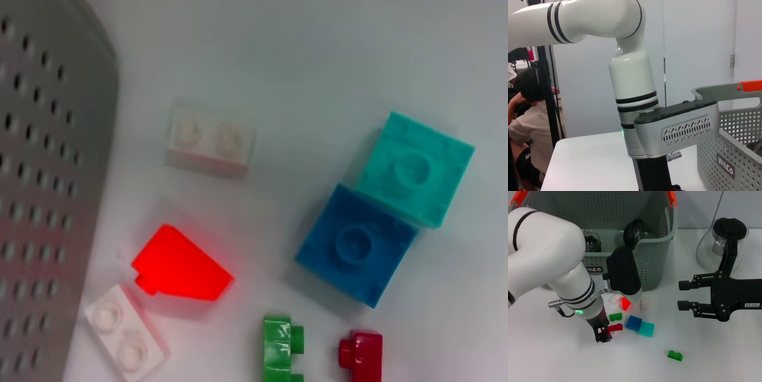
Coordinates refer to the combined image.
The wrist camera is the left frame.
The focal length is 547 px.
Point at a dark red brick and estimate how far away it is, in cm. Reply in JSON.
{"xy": [361, 351], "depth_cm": 18.5}
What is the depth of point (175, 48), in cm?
22.4
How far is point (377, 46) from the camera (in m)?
0.216
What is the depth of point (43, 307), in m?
0.167
